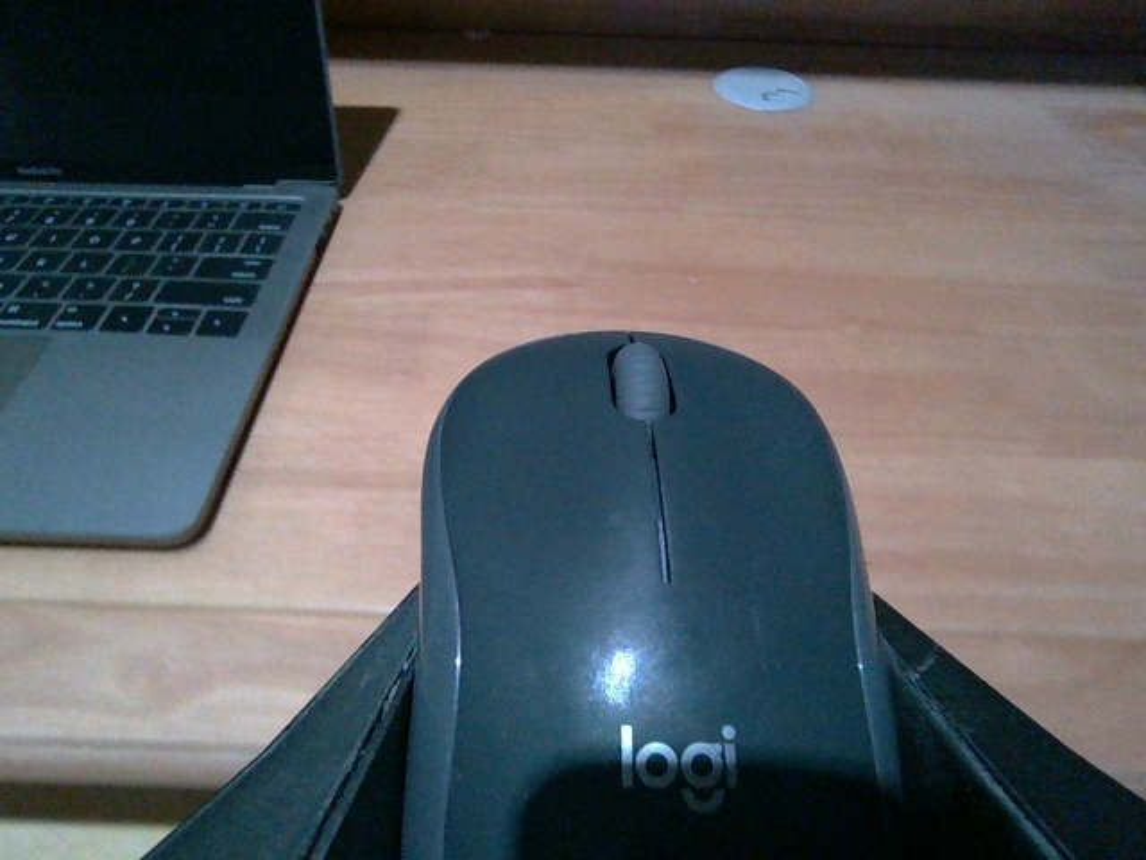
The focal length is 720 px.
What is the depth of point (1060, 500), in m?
0.25
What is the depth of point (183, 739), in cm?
19.0
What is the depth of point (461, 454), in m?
0.09
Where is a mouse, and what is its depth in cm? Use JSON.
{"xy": [650, 670], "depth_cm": 7.1}
